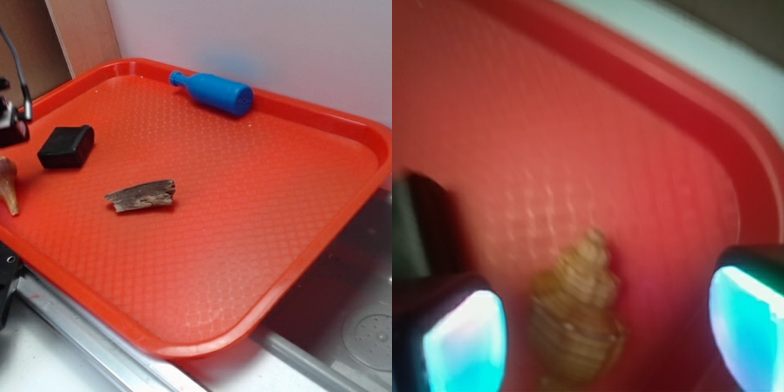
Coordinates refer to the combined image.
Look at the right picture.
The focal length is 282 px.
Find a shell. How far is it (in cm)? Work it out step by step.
Location: (578, 315)
Endpoints: (531, 316), (613, 306)
Span in pixels = √((613 − 531)² + (316 − 306)²) = 83 px
Actual span ≈ 3.0 cm
Depth = focal length × actual span ÷ span in pixels = 282 × 3.0 ÷ 83 = 10.2 cm
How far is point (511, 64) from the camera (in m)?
0.134
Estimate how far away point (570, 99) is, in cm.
12.8
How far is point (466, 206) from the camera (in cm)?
11.6
